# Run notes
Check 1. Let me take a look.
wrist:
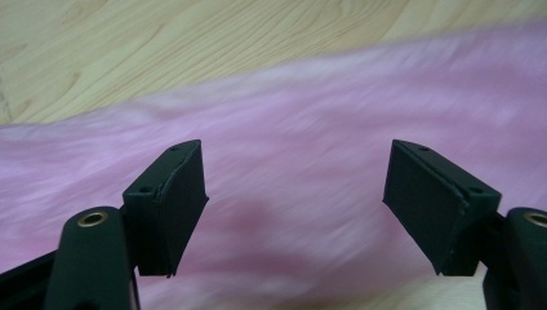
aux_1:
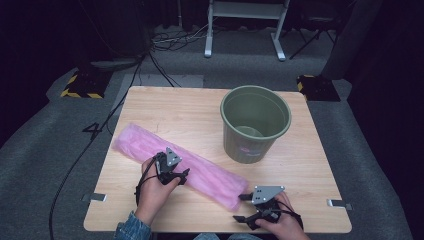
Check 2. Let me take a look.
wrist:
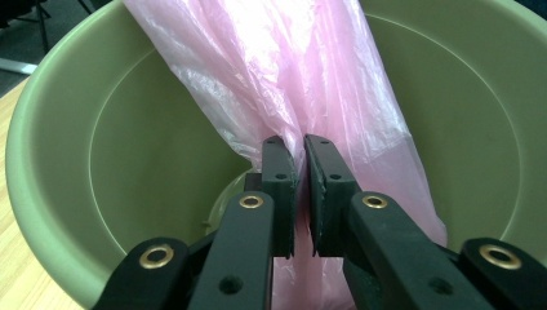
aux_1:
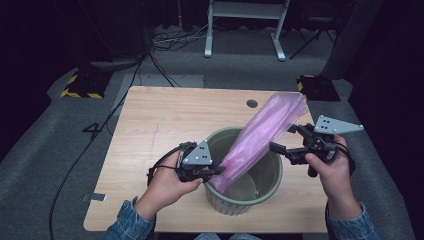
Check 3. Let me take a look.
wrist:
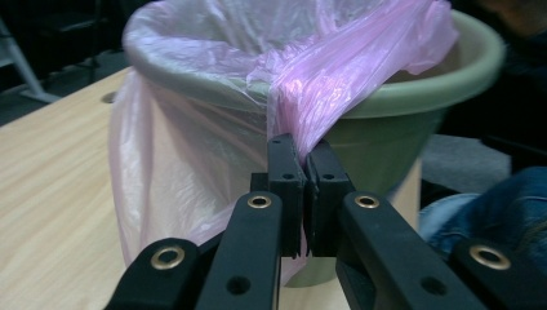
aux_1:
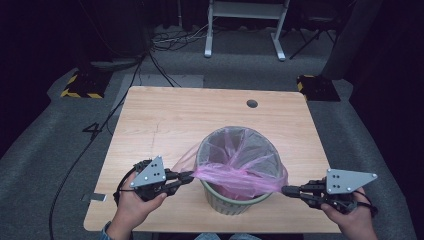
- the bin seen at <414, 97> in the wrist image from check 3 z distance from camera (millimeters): 101
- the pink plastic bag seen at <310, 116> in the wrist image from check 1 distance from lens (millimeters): 148
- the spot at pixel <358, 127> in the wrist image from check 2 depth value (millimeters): 118
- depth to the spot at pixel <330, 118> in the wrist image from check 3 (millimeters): 99
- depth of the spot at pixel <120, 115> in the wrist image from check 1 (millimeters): 162
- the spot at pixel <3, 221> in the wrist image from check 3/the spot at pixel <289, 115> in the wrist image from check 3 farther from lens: spot at pixel <3, 221> in the wrist image from check 3
